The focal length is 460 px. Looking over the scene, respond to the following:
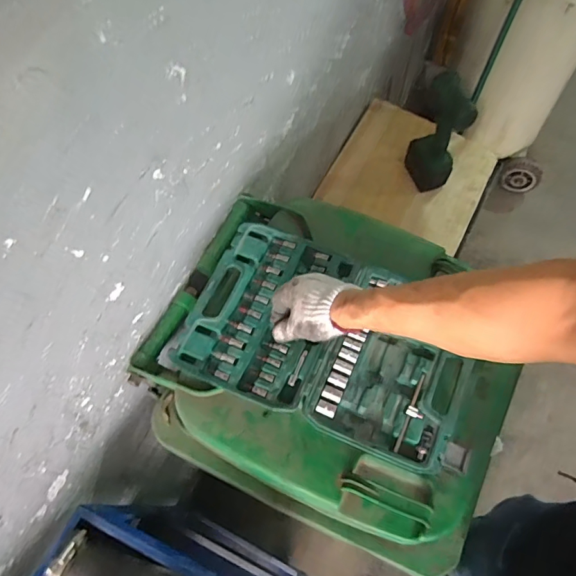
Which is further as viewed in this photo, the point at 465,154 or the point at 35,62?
the point at 465,154

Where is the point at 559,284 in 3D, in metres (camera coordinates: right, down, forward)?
(0.223, -0.002, 0.363)

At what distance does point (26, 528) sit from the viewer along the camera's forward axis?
1.954ft

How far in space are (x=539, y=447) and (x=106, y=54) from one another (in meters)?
1.441

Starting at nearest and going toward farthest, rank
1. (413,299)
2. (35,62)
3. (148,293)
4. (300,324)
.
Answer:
(35,62) < (413,299) < (300,324) < (148,293)

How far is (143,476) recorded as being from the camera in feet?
2.834

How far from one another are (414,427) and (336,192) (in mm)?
748

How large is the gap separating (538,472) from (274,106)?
49.58 inches

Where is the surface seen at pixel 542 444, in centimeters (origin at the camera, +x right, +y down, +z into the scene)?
(77.9, 48.0, 130.5)

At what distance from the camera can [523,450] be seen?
4.331 feet

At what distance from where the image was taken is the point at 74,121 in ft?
1.489

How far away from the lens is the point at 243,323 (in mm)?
654

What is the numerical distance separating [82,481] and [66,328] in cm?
29.2

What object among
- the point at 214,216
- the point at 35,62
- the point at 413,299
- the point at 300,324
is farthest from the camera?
the point at 214,216

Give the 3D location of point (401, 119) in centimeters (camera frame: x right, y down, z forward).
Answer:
(33.6, -48.2, 138.5)

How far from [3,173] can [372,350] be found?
1.473 feet

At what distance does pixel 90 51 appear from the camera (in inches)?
17.56

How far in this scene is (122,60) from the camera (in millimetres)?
482

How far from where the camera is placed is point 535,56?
1350 millimetres

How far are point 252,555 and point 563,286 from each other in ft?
3.525

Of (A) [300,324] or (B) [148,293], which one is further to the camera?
(B) [148,293]

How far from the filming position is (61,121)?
443mm

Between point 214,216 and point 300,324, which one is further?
point 214,216
